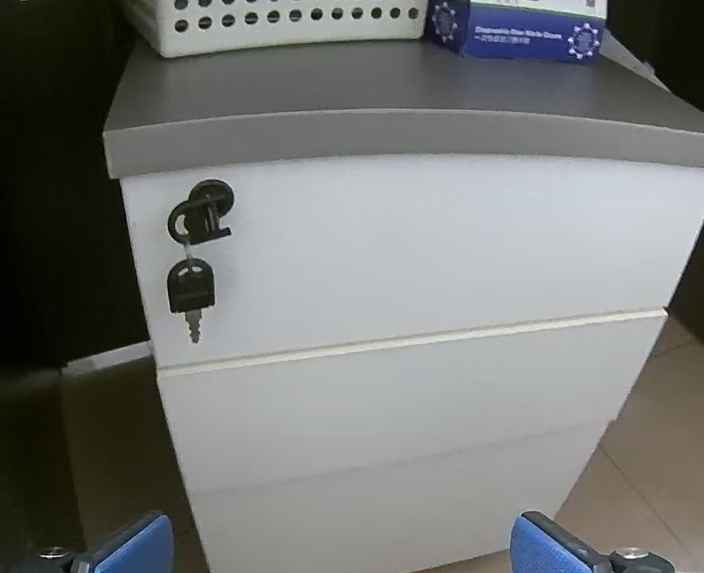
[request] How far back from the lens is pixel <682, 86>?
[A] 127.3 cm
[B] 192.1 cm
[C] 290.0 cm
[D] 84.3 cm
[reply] [A] 127.3 cm
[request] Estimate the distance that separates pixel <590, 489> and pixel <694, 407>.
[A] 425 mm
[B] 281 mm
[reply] [A] 425 mm
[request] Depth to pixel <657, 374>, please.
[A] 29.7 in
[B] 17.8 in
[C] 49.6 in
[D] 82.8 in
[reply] [C] 49.6 in
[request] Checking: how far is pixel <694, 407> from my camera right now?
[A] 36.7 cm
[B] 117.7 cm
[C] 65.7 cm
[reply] [B] 117.7 cm
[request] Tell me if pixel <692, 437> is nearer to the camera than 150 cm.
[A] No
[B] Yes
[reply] [B] Yes
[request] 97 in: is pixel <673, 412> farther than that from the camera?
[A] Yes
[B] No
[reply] [B] No
